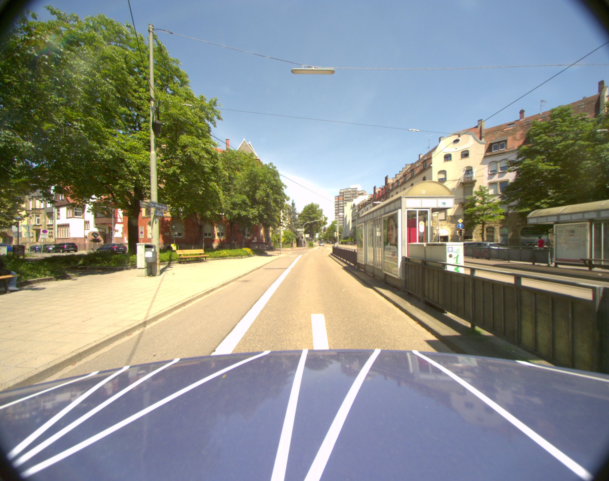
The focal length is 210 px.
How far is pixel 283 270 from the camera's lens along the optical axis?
12.5 metres

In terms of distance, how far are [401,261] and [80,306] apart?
8.01 metres

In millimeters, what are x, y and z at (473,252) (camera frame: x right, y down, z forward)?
(12495, 717, 15913)

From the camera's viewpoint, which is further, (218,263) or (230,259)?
(230,259)

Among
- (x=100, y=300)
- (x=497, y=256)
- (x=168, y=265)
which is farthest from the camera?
(x=497, y=256)

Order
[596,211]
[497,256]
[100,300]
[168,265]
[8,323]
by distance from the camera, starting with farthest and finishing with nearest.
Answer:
[497,256] > [168,265] > [596,211] > [100,300] > [8,323]

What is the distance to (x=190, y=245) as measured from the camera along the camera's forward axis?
33.1 metres

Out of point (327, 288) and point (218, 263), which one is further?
point (218, 263)

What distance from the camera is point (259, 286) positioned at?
26.5 feet

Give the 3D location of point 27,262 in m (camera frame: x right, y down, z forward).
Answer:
(-10.96, 0.78, 8.41)

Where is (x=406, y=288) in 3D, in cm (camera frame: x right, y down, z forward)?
(255, 114, 542)

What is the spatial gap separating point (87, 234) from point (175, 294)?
2076 inches

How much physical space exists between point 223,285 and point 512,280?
11.6 m

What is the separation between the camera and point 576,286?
24.5 feet

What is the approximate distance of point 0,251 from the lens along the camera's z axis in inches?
828

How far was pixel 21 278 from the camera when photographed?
6614 millimetres

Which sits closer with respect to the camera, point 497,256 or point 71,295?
point 71,295

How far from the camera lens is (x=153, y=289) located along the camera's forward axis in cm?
709

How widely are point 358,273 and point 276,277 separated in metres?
3.89

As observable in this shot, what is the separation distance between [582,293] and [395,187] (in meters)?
54.5

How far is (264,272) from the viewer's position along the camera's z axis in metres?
12.0

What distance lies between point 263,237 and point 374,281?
37053 mm

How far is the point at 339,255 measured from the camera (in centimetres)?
1835
